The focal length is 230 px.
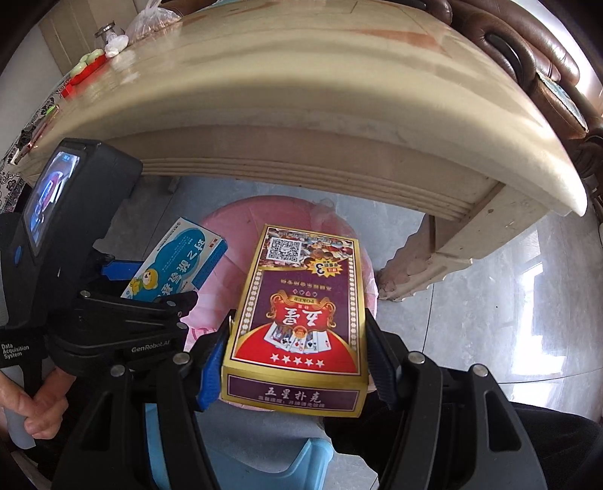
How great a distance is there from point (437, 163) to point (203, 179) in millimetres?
688

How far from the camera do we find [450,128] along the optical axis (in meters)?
0.086

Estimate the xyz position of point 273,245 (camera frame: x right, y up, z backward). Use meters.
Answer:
(-0.015, 0.005, -0.132)

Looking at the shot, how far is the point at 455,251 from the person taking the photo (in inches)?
8.56

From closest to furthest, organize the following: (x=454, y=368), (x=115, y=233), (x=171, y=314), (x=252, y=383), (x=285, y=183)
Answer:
(x=252, y=383) < (x=171, y=314) < (x=285, y=183) < (x=454, y=368) < (x=115, y=233)

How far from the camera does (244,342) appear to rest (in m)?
0.093

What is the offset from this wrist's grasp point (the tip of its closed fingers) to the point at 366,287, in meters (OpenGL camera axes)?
(0.072, 0.001, -0.112)

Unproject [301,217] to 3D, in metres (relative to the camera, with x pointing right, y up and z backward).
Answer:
(0.003, 0.048, -0.297)

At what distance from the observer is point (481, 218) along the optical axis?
15.1 cm

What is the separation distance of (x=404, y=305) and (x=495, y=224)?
0.374 meters

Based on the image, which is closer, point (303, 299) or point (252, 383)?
point (252, 383)

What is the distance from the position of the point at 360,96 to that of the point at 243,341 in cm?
12.6

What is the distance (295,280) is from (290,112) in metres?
0.088

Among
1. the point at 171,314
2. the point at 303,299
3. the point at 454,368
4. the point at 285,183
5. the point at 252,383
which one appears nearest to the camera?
the point at 252,383

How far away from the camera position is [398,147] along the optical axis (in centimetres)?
12.1

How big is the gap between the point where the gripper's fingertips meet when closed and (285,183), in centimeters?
12.4

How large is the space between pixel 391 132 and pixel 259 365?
0.414ft

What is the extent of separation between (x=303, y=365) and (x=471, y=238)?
0.203 m

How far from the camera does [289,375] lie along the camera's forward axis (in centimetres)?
8.3

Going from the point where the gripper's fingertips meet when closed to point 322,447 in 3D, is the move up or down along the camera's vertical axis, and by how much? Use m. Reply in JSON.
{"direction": "down", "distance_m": 0.370}

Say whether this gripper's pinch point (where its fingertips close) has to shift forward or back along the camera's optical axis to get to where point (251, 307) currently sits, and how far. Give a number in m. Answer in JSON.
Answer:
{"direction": "back", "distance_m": 0.023}

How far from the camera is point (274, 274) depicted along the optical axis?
0.119 metres

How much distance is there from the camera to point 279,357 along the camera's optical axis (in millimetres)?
90

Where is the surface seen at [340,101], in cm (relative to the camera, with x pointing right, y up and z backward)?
(2.0, 7.5, -9.4)

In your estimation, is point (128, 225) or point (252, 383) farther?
point (128, 225)

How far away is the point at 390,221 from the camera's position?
1.866 ft

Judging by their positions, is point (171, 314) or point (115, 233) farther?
point (115, 233)
